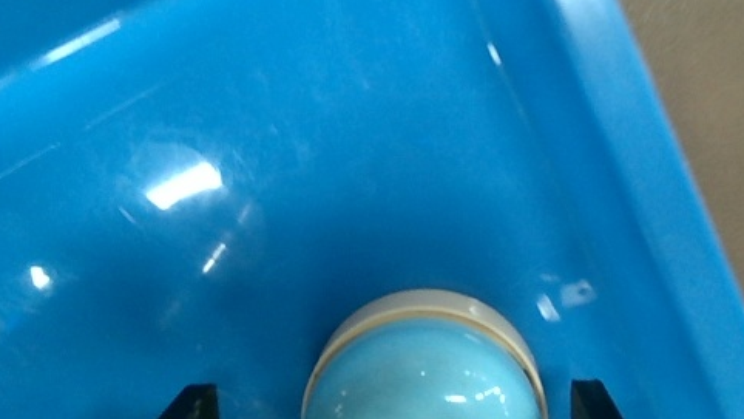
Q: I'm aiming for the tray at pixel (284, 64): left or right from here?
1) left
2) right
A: 1
